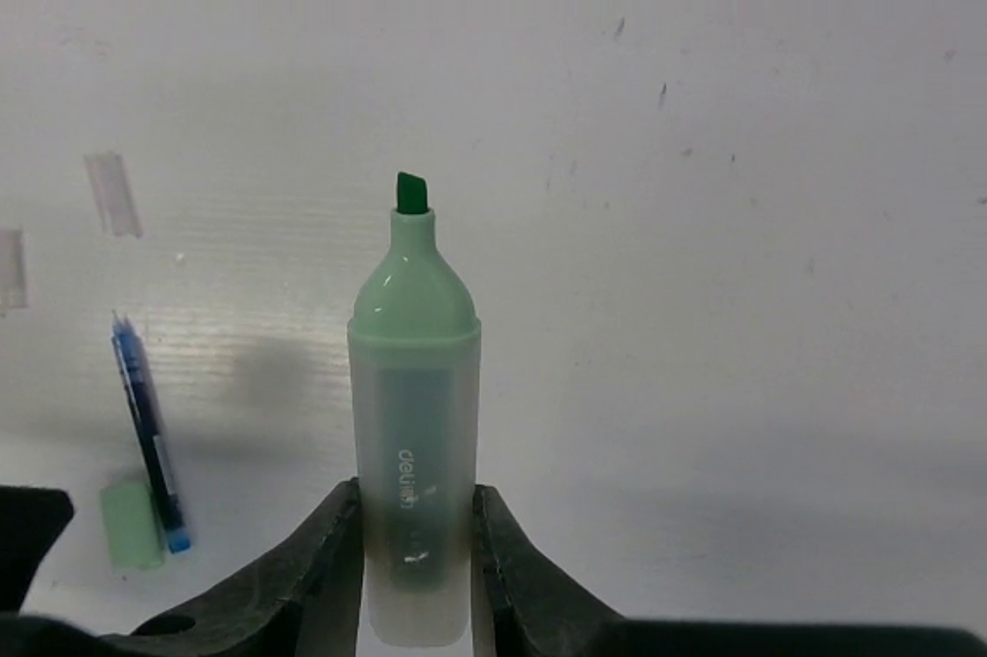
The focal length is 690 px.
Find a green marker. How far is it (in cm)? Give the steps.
Location: (415, 323)
Opposite edges: (354, 409), (476, 409)
Apparent span = 476 - 354 = 122 px
Actual span ≈ 2.2 cm
Depth = focal length × actual span / apparent span = 690 × 2.2 / 122 = 12.4 cm
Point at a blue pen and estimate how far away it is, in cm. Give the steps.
Location: (124, 340)
Opposite edges: (120, 320), (181, 551)
Apparent span = √((181 - 120)² + (551 - 320)²) = 239 px
Actual span ≈ 11.8 cm
Depth = focal length × actual span / apparent span = 690 × 11.8 / 239 = 34.1 cm
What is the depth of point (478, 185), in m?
0.318
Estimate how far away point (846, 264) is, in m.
0.299
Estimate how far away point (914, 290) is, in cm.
29.6
